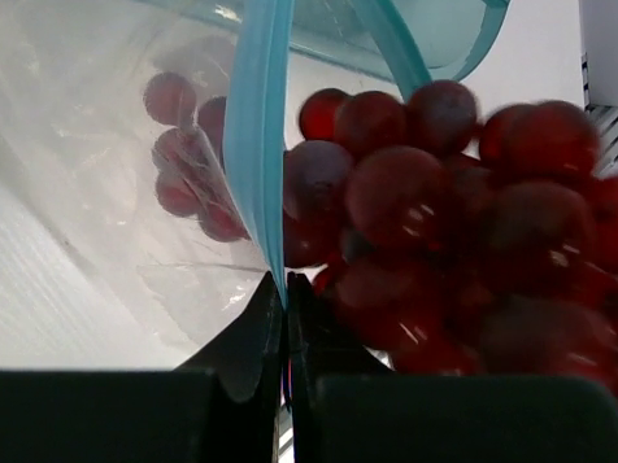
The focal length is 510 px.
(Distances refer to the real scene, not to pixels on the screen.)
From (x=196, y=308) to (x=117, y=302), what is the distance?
0.054 meters

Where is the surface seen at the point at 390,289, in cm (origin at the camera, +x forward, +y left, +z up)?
(10.1, -1.6, -1.2)

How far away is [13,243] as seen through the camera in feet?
0.907

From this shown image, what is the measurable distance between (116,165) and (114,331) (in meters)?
0.109

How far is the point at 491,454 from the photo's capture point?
0.104 ft

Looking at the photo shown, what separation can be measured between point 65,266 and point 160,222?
0.200 ft

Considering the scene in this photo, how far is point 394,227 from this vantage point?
10.5 centimetres

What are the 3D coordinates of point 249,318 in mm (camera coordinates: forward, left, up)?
(104, 12, -18)

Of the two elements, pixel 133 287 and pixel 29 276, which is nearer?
pixel 29 276

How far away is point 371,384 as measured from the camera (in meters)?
0.034

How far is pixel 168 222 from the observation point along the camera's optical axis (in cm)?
31.7

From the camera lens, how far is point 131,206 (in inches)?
12.18

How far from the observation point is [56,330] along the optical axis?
0.305m

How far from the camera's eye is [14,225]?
0.274 metres

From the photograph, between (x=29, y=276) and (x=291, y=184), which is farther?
(x=29, y=276)

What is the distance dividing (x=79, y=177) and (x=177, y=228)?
65mm

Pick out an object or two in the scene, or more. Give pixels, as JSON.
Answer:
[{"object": "clear crinkly plastic zip-top bag", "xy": [86, 131]}]

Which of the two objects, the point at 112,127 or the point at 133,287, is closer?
the point at 112,127
